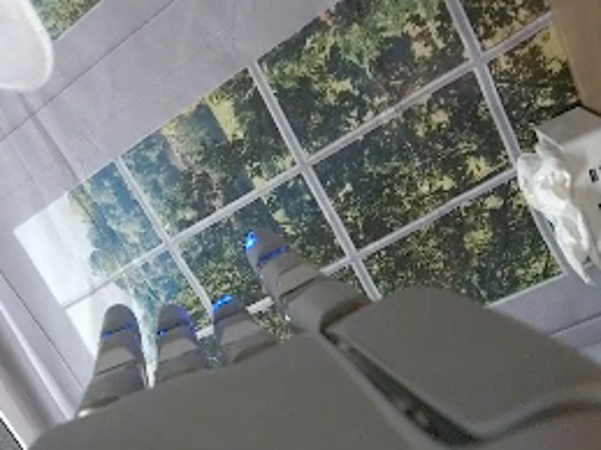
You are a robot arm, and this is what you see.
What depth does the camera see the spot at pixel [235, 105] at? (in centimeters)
60.9cm

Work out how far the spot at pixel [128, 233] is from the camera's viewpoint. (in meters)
0.653m

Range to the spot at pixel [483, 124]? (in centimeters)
63.3cm

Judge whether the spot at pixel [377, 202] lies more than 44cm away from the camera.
Yes

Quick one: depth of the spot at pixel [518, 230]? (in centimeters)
67.7cm

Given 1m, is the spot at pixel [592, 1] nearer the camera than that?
Yes

